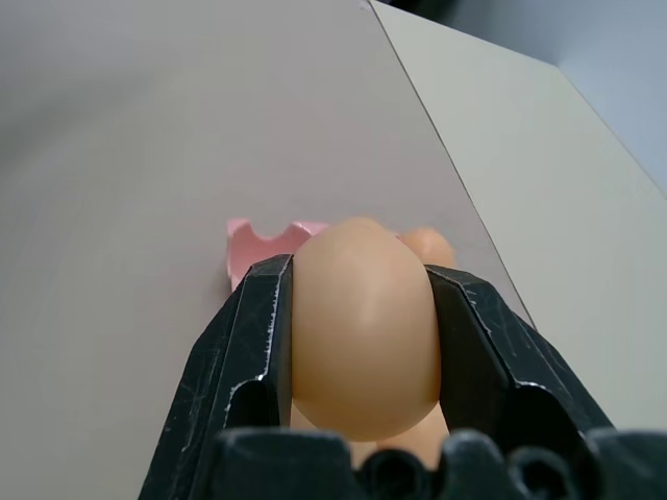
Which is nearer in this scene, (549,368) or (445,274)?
(549,368)

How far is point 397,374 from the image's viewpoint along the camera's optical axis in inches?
3.04

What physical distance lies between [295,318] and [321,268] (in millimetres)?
12

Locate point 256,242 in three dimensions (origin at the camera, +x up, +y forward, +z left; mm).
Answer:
(4, 216, 37)

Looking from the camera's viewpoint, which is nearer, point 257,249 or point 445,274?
point 445,274

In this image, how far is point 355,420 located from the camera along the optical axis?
0.258 feet

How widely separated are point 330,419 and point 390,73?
1.469ft

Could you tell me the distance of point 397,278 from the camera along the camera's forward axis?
0.08 metres

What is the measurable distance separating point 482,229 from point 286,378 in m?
0.31

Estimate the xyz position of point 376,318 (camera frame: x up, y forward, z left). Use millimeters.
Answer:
(-13, 78, -9)

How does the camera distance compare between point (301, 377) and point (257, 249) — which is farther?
point (257, 249)

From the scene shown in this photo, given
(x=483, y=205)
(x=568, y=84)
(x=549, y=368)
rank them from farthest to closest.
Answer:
(x=568, y=84), (x=483, y=205), (x=549, y=368)

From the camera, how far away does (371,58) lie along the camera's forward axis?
461mm

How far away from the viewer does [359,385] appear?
7.7 centimetres

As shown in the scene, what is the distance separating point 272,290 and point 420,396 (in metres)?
0.04

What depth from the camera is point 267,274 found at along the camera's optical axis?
8.2cm

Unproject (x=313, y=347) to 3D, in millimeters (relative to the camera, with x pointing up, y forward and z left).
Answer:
(-19, 79, 3)

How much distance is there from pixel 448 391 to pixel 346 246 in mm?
35

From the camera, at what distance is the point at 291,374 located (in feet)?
0.26

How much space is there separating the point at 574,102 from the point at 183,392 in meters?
0.83

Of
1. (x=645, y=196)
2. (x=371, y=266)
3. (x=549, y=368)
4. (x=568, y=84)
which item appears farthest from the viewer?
(x=568, y=84)

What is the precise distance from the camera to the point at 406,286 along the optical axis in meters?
0.08

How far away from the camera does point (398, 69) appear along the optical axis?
475mm
